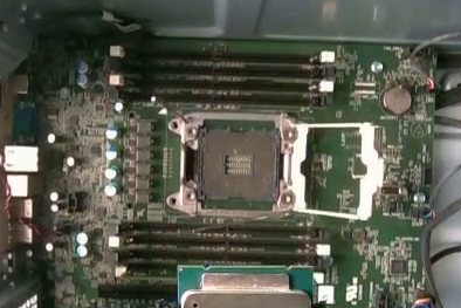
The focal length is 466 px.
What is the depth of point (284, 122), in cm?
33.9
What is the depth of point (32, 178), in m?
0.32
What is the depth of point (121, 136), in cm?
34.3
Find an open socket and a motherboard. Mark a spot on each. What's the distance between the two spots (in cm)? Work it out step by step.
Open socket: at (233, 164), depth ≈ 34.1 cm
Motherboard: at (377, 268), depth ≈ 34.5 cm
Difference across the image ≈ 13.3 cm
Depth difference = 34.5 − 34.1 = 0.4 cm
Straight-line distance = √(difference across the image² + depth difference²) = √(13.3² + 0.4²) = 13.3 cm
